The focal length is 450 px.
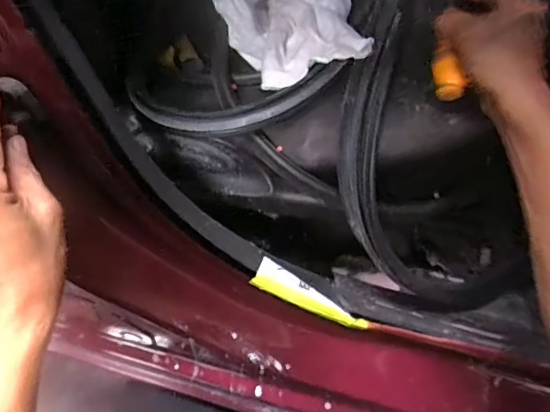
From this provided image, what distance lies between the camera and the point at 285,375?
0.541m

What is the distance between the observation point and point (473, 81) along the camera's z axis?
1.417 ft

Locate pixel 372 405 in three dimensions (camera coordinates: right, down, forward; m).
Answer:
(0.105, 0.225, 0.551)

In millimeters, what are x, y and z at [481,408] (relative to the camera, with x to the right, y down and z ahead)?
(217, 218, 546)

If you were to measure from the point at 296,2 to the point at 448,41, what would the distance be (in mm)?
163

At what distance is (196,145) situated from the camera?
20.25 inches

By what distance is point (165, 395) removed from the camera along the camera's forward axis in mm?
557

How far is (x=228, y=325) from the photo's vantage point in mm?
516

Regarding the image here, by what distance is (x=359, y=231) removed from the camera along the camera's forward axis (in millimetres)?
483

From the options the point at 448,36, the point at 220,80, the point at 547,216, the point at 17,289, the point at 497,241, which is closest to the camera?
the point at 17,289

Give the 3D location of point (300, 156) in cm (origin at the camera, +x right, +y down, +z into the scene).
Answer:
(2.3, -5.1, 47.3)

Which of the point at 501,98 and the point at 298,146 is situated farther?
the point at 298,146

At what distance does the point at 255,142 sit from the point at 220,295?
0.172 meters

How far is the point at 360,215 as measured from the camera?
0.471 meters

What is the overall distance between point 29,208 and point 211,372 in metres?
0.348

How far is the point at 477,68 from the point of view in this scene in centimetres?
42.6

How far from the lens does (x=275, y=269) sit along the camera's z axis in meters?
0.519

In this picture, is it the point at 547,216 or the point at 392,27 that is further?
the point at 392,27

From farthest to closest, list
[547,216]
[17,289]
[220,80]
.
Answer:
1. [220,80]
2. [547,216]
3. [17,289]

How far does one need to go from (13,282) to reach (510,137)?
0.393 metres

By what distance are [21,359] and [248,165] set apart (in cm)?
34.3

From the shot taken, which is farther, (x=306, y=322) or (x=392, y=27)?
(x=306, y=322)
